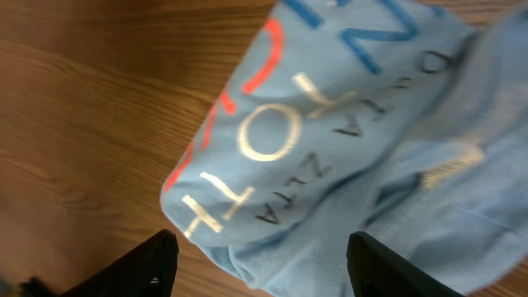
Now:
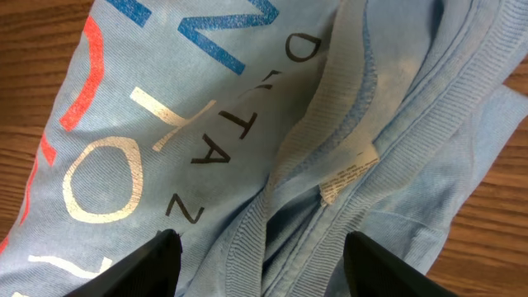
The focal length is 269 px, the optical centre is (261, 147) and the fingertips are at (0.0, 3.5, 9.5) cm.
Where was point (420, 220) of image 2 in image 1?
[508, 225]
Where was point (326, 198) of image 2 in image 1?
[425, 184]
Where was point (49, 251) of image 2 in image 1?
[215, 172]
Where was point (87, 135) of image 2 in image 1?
[260, 99]
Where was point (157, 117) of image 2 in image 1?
[311, 96]
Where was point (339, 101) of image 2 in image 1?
[466, 106]
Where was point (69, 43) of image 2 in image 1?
[238, 33]
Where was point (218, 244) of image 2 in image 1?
[330, 199]
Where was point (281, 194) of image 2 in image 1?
[388, 173]
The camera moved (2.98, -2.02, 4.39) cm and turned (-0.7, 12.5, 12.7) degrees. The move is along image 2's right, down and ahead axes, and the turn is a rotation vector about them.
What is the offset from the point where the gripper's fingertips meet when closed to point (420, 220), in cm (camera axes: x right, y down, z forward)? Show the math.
Match in image 1: (508, 225)
Lens distortion: small
Corrected for the turn = (508, 225) rotated by (0.7, -12.5, -12.7) degrees = (425, 168)
Disparity in y = 168 - 220 = -52 px
Pixels from centre = 168 - 147 = 21 px
Depth = (focal length * move down - pixels from centre * move ahead) / disparity = (269 * (-2.02) - 21 * 4.39) / (-52) = (-543.38 - 92.19) / (-52) = -635.57 / (-52) = 12.2 cm
Right of the camera = (x - centre x) * depth / focal length = (420 - 261) * 12.2 / 269 = 7.2 cm
Down from the camera = (y - centre y) * depth / focal length = (220 - 147) * 12.2 / 269 = 3.3 cm
Offset = (right, down, depth) - fingertips = (7.2, 3.3, 12.2) - (0.0, 3.5, 9.5) = (7.2, -0.2, 2.7) cm
Between the fingers? no
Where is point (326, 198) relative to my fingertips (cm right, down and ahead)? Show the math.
Match in image 1: (425, 184)
Lens distortion: small
Corrected for the turn = (425, 184) rotated by (0.7, -12.5, -12.7) degrees = (356, 150)
Disparity in y = 150 - 198 = -48 px
Pixels from centre = 150 - 147 = 3 px
Depth = (focal length * move down - pixels from centre * move ahead) / disparity = (269 * (-2.02) - 3 * 4.39) / (-48) = (-543.38 - 13.17) / (-48) = -556.55 / (-48) = 11.6 cm
Right of the camera = (x - centre x) * depth / focal length = (326 - 261) * 11.6 / 269 = 2.8 cm
Down from the camera = (y - centre y) * depth / focal length = (198 - 147) * 11.6 / 269 = 2.2 cm
Offset = (right, down, depth) - fingertips = (2.8, 2.2, 11.6) - (0.0, 3.5, 9.5) = (2.8, -1.3, 2.1) cm
Between the fingers? no
